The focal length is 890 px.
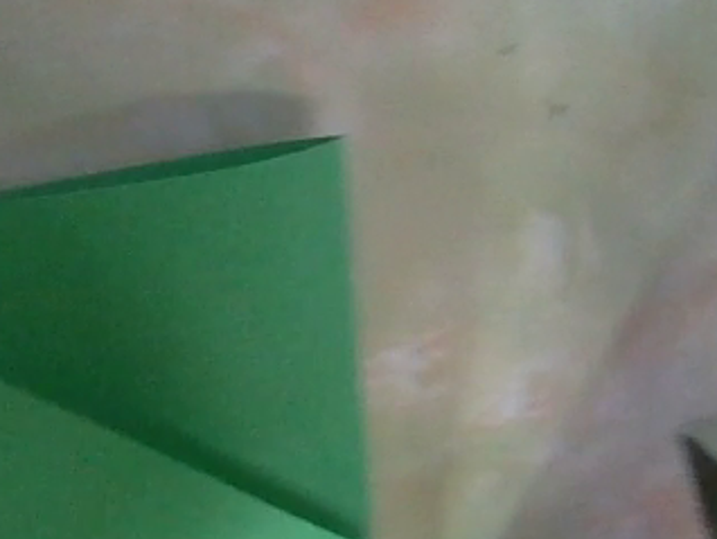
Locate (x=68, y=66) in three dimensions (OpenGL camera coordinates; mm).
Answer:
(-31, 22, -97)

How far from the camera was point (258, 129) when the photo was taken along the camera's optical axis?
0.114 metres

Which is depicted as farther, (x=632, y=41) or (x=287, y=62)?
(x=632, y=41)

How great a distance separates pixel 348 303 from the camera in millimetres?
126

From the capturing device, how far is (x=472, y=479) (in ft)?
0.504

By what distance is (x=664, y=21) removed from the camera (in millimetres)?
173

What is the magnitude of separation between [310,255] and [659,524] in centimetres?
12.8

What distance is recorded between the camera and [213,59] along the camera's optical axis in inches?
4.26

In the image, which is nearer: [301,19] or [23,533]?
[23,533]

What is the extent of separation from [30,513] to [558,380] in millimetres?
103

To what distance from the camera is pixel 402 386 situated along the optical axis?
5.45 inches

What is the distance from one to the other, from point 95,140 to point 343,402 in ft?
0.169

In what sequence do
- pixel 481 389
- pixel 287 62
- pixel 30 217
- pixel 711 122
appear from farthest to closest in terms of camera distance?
pixel 711 122 → pixel 481 389 → pixel 287 62 → pixel 30 217

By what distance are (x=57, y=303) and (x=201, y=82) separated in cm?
3.2

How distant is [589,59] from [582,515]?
0.090 metres

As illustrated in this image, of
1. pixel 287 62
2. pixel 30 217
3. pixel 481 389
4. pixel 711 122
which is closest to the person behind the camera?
pixel 30 217

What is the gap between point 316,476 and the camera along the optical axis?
125 mm

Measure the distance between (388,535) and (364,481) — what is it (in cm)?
1.4

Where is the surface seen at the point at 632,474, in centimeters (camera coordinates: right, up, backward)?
(5.9, -4.5, -19.1)

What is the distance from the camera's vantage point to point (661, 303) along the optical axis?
0.188 metres

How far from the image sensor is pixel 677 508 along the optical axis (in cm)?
20.8

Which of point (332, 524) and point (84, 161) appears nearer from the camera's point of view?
point (84, 161)

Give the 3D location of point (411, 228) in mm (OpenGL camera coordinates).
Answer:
(8, 6, -135)
